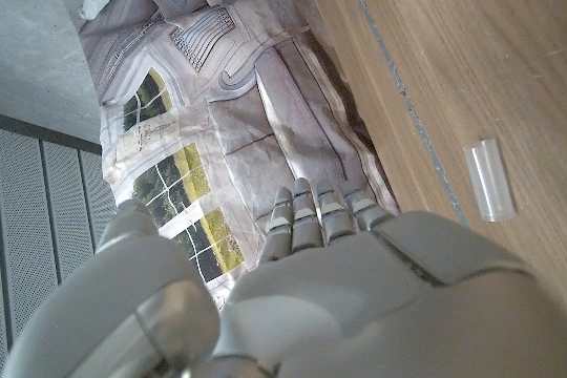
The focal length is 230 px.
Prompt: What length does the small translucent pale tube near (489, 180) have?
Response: 6.6 centimeters.

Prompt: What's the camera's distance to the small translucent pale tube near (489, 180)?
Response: 19.7 centimeters.

